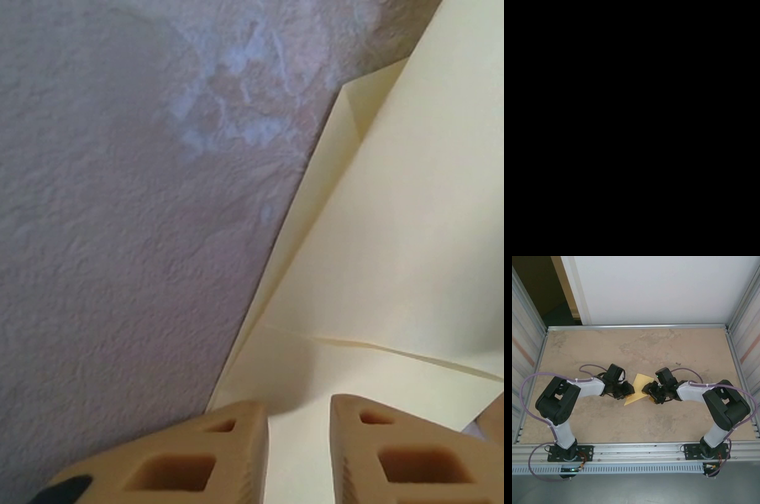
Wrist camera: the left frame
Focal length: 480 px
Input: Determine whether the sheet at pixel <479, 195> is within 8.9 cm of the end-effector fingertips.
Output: Yes.
